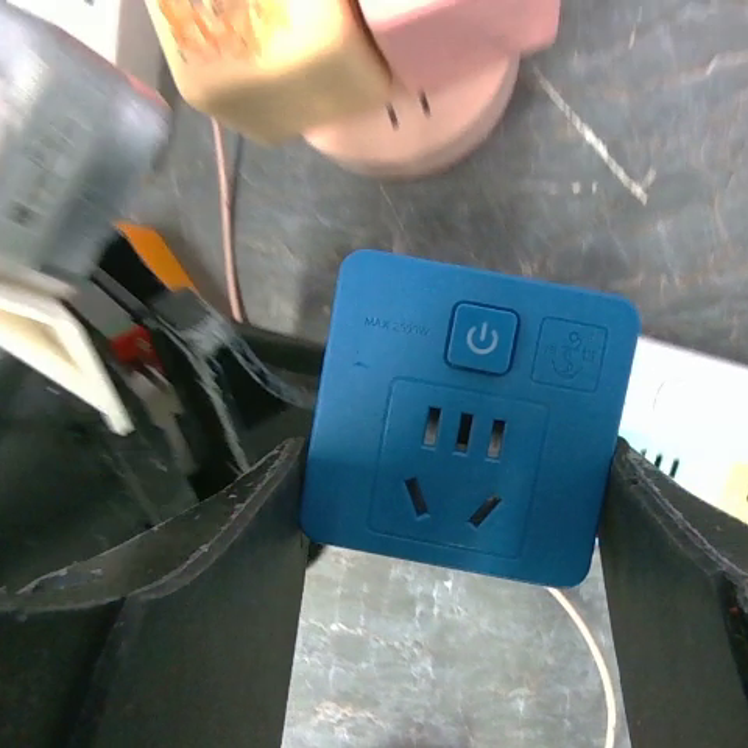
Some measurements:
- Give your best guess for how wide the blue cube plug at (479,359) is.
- approx. 57 mm
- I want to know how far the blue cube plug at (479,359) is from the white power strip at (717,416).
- approx. 150 mm
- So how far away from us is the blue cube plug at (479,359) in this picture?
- approx. 124 mm
